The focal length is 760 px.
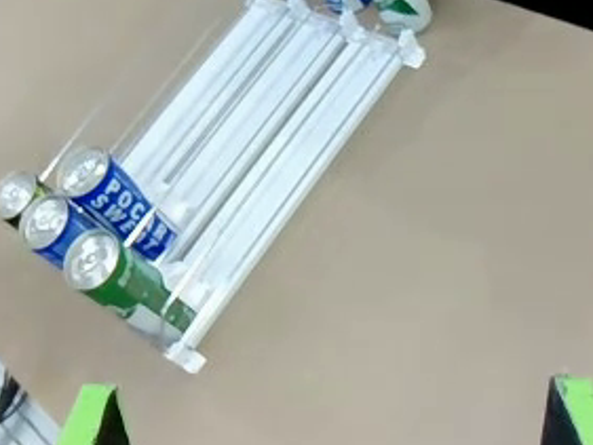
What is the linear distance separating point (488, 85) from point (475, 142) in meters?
0.062

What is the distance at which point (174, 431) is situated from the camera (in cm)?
65.7

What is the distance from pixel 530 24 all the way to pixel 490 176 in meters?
0.172

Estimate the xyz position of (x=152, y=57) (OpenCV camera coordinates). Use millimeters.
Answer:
(-172, -192, 884)

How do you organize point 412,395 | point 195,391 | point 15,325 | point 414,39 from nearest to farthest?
1. point 412,395
2. point 195,391
3. point 414,39
4. point 15,325

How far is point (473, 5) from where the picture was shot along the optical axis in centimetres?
74.3

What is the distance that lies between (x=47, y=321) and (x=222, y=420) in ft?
0.778

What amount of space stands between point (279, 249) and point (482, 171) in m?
0.195

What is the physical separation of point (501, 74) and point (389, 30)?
0.433 feet

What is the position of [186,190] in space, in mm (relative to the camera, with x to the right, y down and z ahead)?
(-110, -31, 763)

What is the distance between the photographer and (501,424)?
1.831 ft

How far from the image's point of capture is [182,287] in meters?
0.680

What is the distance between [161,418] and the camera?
2.188 feet

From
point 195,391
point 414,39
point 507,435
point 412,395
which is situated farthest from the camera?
point 414,39

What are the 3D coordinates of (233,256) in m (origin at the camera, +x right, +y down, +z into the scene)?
(-0.058, 0.031, 0.706)

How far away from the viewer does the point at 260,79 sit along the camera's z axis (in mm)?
793

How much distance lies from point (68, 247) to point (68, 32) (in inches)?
17.71

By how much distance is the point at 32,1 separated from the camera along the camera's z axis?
1.054 metres

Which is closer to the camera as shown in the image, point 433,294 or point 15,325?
point 433,294

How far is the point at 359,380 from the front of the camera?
2.024ft

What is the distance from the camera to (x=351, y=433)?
599 mm

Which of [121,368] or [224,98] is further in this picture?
[224,98]
